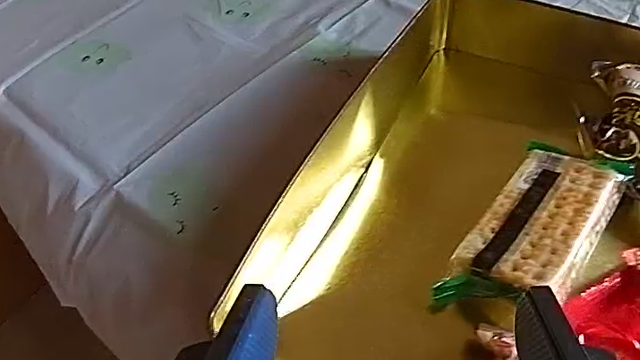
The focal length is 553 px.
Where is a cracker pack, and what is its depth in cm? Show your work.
Location: (542, 216)
Endpoints: (489, 204), (586, 263)
Apparent size = √((586 - 489)² + (263 - 204)²) = 114 px
True size ≈ 5.2 cm
Distance from the camera = focal length · true size / apparent size = 553 · 5.2 / 114 = 25.2 cm
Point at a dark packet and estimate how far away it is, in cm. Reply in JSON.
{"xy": [636, 118], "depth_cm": 27.9}
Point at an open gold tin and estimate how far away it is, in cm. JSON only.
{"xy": [328, 172], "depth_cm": 24.8}
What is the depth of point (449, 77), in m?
0.355
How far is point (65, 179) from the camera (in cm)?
27.7
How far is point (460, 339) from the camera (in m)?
0.223
